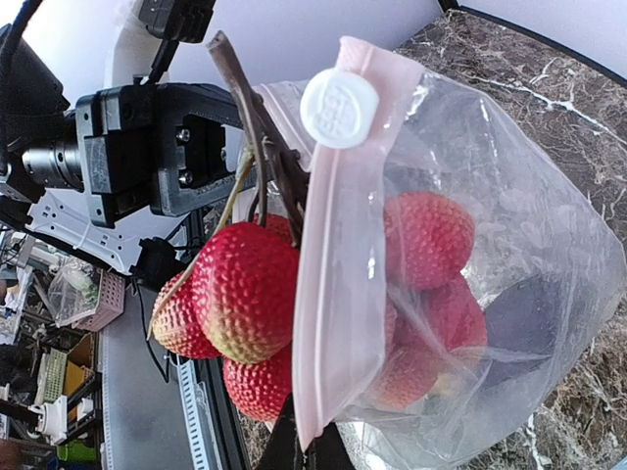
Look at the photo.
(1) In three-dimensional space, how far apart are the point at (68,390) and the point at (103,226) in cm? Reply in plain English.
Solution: In the real scene, the point at (68,390) and the point at (103,226) are separated by 152.1 cm, point to point.
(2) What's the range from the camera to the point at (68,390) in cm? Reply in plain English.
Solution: The range from the camera to the point at (68,390) is 111.7 cm.
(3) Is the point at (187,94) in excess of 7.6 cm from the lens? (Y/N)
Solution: Y
